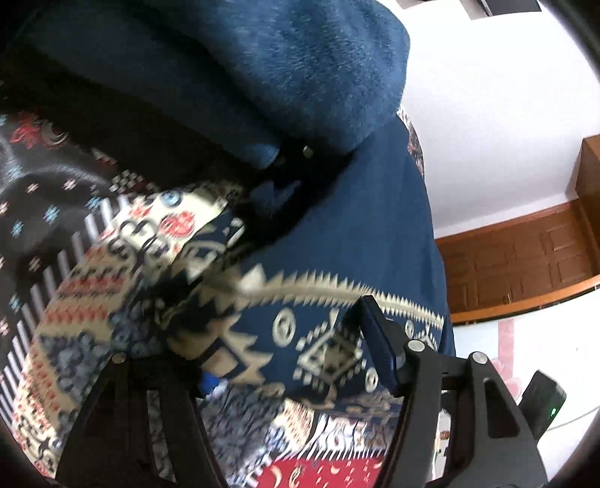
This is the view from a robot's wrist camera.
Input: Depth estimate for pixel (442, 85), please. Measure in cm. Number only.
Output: 85.2
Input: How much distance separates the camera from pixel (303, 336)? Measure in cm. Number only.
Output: 8.3
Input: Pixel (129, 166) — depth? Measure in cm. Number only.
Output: 8.0
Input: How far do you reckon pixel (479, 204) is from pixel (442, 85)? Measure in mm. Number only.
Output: 1163
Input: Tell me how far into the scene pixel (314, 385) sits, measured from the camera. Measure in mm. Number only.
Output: 86
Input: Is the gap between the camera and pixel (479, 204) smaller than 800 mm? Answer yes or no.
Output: No
